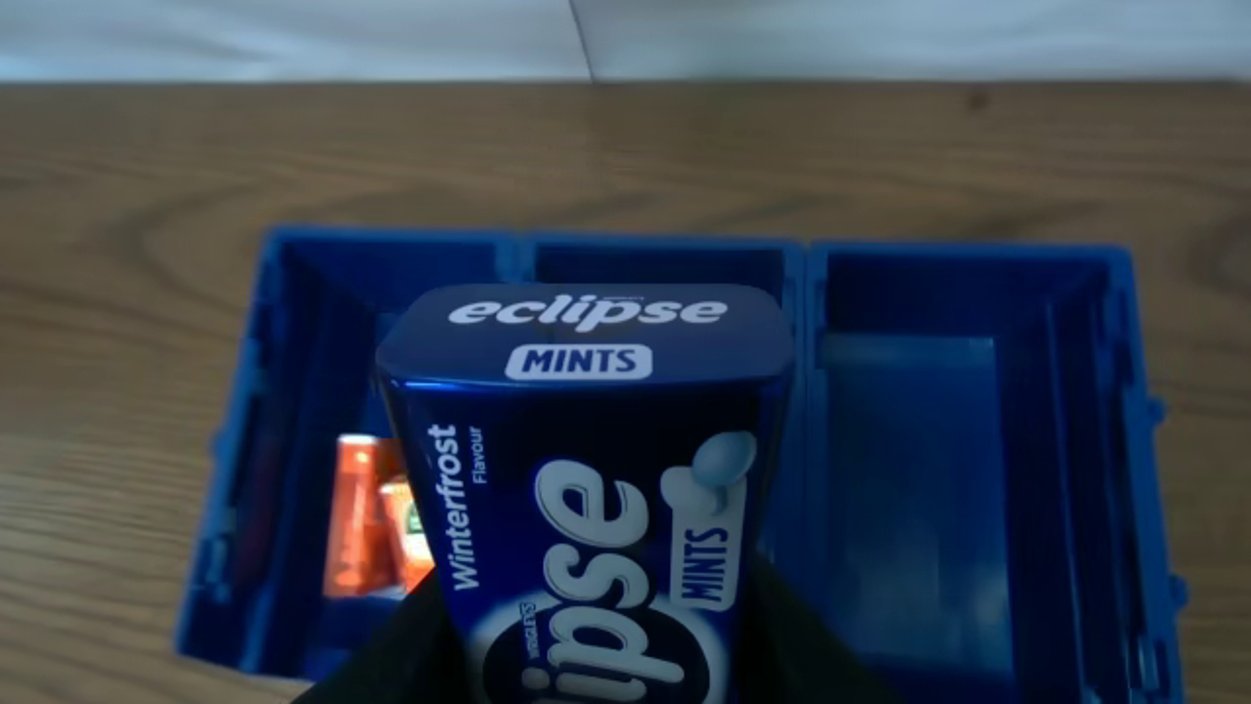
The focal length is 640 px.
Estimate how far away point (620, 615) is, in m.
0.070
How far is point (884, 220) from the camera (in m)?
0.300
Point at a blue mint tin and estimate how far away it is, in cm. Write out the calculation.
Position in the image: (587, 509)
Edges: (419, 493), (765, 493)
Size in pixels = 765 - 419 = 346 px
Real size ≈ 3.4 cm
Depth = focal length × real size / size in pixels = 640 × 3.4 / 346 = 6.3 cm
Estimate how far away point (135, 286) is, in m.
0.339
